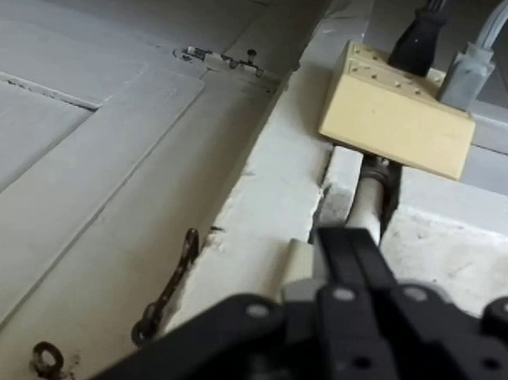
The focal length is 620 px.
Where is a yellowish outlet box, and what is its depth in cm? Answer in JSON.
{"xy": [385, 115], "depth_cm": 36.0}
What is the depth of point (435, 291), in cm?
13.0
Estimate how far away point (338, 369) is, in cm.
9.5
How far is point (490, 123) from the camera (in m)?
0.52
